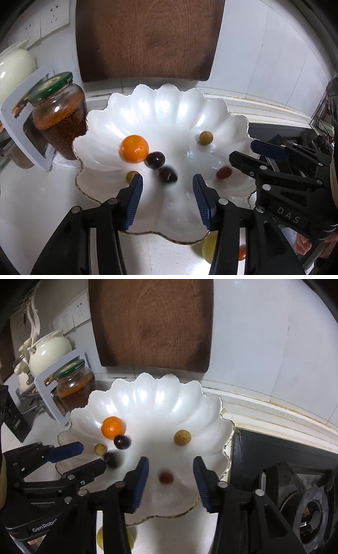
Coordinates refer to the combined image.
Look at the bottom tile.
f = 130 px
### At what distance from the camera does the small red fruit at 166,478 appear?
Around 18.1 cm.

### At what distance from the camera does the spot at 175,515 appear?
Around 9.9 cm.

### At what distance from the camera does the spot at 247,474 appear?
Around 17.7 cm.

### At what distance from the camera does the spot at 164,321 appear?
Around 17.0 cm.

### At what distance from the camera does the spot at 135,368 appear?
Around 30.0 cm.

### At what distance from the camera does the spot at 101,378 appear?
Around 35.5 cm.

